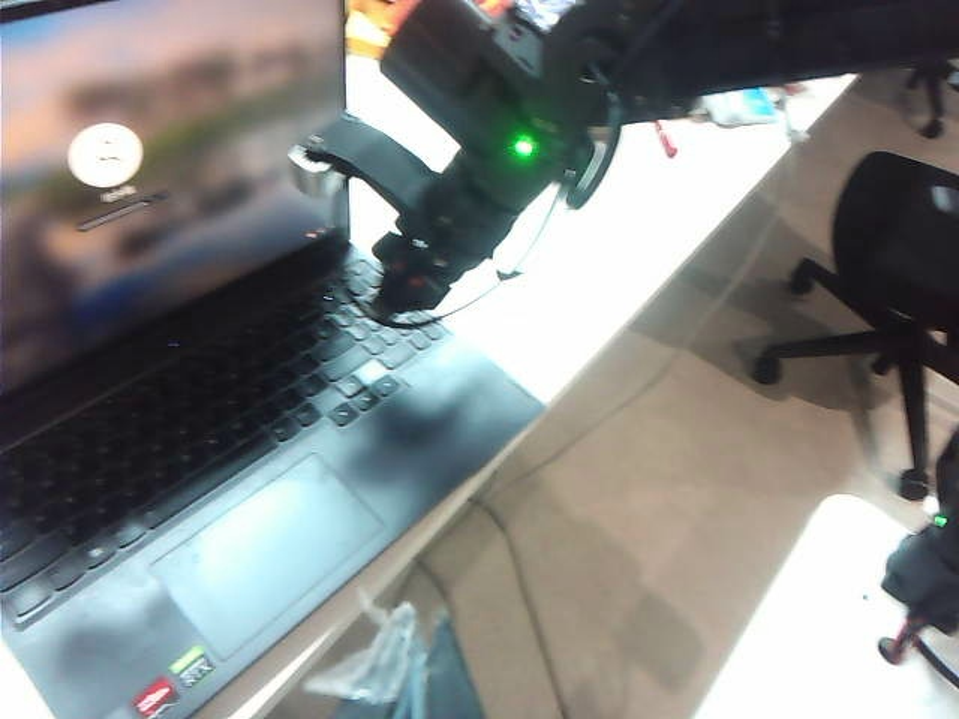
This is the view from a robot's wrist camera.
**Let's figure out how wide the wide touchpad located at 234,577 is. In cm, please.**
roughly 7.4 cm

